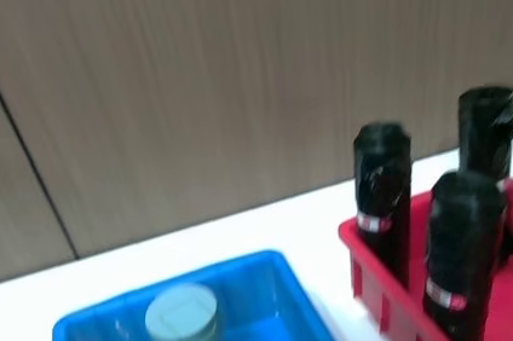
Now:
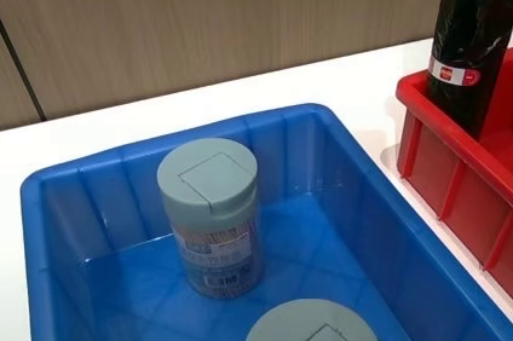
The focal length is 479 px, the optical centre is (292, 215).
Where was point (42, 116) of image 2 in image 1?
[76, 255]
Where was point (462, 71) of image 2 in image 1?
[377, 221]
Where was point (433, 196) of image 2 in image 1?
[376, 312]
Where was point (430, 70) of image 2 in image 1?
[357, 218]
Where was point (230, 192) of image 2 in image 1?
[194, 328]
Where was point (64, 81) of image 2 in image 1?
[93, 228]
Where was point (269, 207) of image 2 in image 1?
[244, 327]
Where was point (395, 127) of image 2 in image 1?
hidden
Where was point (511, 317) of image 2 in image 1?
out of view
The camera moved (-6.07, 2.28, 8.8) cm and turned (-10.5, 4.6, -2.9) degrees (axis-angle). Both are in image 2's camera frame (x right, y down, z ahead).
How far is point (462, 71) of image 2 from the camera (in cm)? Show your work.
Same point in image 1: (377, 221)
Lens distortion: small
Corrected for the turn = (377, 221) rotated by (10.5, -4.6, 2.9) degrees = (340, 136)
Shift in x = 340 − 462 = -122 px
Pixels from centre = 340 − 292 = 48 px
Depth = (focal length × move right − pixels from centre × move ahead) ÷ shift = (479 × (-6.07) − 48 × 8.8) ÷ (-122) = (-2907.53 − 422.4) ÷ (-122) = -3329.93 ÷ (-122) = 27.3 cm
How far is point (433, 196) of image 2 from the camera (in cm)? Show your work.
Same point in image 1: (376, 312)
Lens distortion: small
Corrected for the turn = (376, 312) rotated by (10.5, -4.6, 2.9) degrees = (333, 225)
Shift in x = 333 − 433 = -100 px
Pixels from centre = 333 − 292 = 41 px
Depth = (focal length × move right − pixels from centre × move ahead) ÷ shift = (479 × (-6.07) − 41 × 8.8) ÷ (-100) = (-2907.53 − 360.8) ÷ (-100) = -3268.33 ÷ (-100) = 32.7 cm
